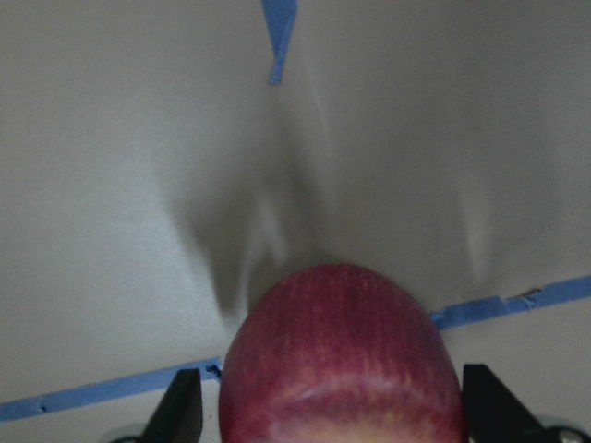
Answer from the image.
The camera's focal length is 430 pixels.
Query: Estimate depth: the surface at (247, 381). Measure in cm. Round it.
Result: About 11 cm.
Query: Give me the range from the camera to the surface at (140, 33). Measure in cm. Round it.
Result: About 13 cm.
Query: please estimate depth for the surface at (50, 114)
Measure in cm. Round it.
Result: About 13 cm.
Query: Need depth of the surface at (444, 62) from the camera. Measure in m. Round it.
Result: About 0.13 m.
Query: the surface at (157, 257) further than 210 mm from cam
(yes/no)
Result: No.
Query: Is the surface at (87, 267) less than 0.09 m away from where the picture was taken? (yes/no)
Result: No.
